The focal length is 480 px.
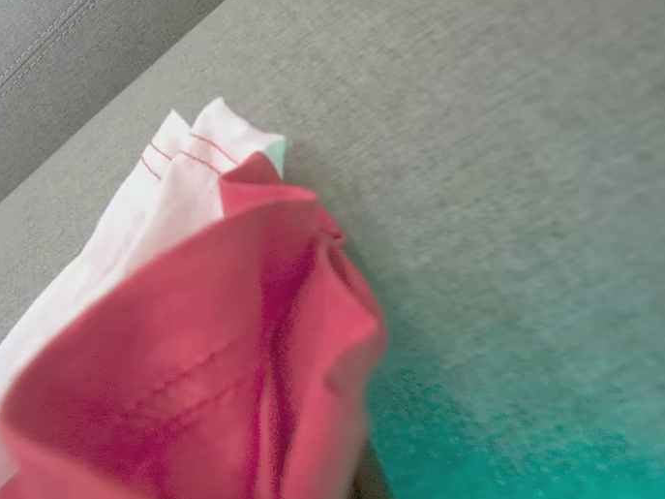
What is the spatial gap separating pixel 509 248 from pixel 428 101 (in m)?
0.040

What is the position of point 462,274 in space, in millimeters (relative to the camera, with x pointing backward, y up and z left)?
(-91, -5, -23)

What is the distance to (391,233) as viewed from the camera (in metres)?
0.100

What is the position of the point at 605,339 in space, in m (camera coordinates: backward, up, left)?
(-0.079, -0.014, -0.042)

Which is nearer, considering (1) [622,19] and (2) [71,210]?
(1) [622,19]

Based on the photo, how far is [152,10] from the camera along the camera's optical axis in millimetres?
301

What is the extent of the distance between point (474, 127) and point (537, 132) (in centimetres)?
1.2

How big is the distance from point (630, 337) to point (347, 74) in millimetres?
85

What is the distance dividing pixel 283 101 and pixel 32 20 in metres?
0.275

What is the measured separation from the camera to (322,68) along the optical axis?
0.423ft

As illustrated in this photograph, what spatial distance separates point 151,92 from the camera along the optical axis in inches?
6.62

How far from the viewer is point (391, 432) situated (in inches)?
3.38

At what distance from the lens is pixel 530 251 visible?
0.088 meters

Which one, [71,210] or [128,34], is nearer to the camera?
[71,210]

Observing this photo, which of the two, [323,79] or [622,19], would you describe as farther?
[323,79]

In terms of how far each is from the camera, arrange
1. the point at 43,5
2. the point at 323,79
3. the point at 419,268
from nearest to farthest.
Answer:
the point at 419,268 → the point at 323,79 → the point at 43,5

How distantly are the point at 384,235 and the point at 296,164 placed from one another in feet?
0.105

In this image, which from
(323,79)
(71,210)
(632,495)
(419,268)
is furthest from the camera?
(71,210)

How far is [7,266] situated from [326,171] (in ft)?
0.425

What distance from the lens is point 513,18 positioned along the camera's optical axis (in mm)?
110

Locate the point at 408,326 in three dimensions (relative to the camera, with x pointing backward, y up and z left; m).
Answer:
(-0.091, -0.014, -0.014)

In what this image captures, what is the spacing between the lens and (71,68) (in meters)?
0.309

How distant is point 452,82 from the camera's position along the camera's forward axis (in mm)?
110
